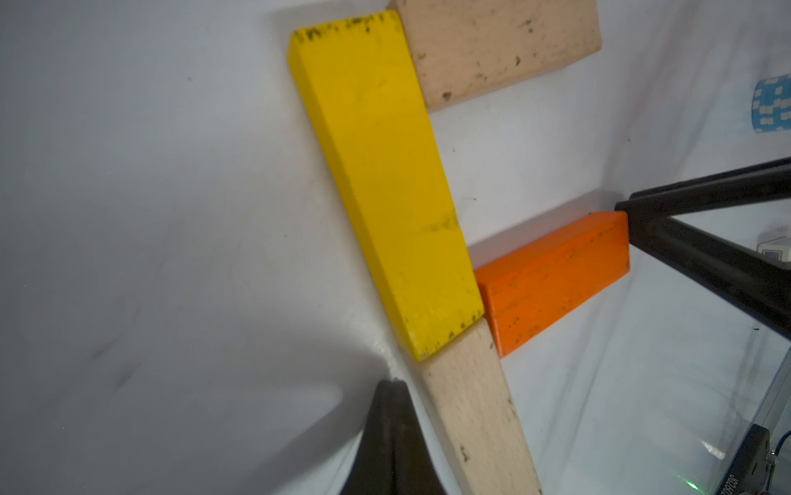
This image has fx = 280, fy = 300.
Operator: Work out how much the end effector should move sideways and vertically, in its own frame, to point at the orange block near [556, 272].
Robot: To center the orange block near [556, 272] on the tool axis, the gripper moves 6.5 cm right and 2.8 cm up.
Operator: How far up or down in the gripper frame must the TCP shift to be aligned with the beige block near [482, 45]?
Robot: Target offset 9.9 cm up.
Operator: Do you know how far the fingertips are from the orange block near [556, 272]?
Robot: Looks like 7.7 cm.
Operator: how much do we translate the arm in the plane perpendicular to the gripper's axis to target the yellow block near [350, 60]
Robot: Move 1.0 cm left and 9.4 cm up to align with the yellow block near [350, 60].
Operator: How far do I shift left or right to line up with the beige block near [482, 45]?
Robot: Just about 2.7 cm right.
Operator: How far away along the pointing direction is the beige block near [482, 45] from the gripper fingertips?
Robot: Approx. 3.7 cm.
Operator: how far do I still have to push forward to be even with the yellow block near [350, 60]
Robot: 1.6 cm more.
